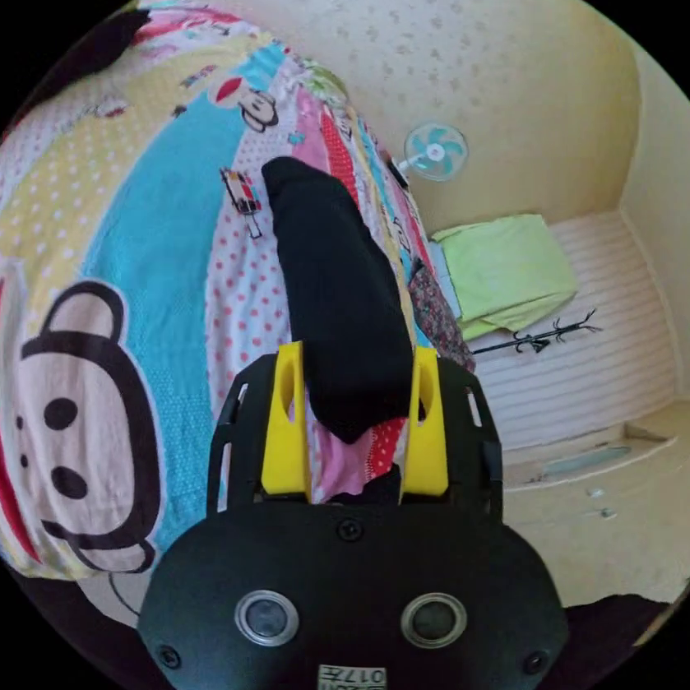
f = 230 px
Let me check the distance from pixel (187, 419) to pixel (412, 238). (in inches) No need to be exact. Just the number.
41
Where along the depth axis is pixel (407, 262), counting from the camera? (in inches) No need to be exact. Just the number.
29
how far away is pixel (412, 238) from the camera in this shot
(in inches) No need to be exact. Just the number.
37
Depth of pixel (389, 155) from the viewer? (in inches) No need to be exact. Just the number.
48
Which object lies further away from the lens, pixel (410, 202) or pixel (267, 422)?
pixel (410, 202)
Is pixel (187, 419) or is pixel (430, 196) the farther one from the camera?
pixel (430, 196)
Now find how far pixel (389, 155) is from pixel (410, 202). (in inches) No need to be exact. Just the number.
16
